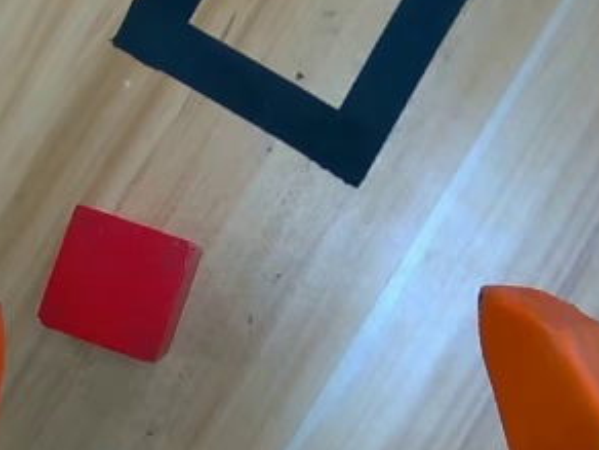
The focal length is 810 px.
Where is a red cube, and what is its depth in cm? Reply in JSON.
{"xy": [120, 282], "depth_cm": 25.3}
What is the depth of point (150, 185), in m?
0.293
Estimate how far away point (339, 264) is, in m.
0.287
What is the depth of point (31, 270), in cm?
29.6
